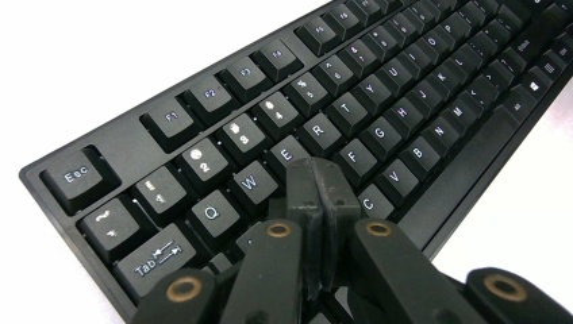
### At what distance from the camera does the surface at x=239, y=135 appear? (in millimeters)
118 millimeters

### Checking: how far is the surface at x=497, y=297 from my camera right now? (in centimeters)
5.2 centimeters

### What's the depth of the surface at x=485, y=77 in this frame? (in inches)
6.5 inches

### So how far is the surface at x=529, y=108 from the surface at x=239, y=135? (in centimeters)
16.5 centimeters

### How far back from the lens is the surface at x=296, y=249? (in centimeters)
6.4 centimeters

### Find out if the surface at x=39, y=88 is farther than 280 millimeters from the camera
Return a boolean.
false

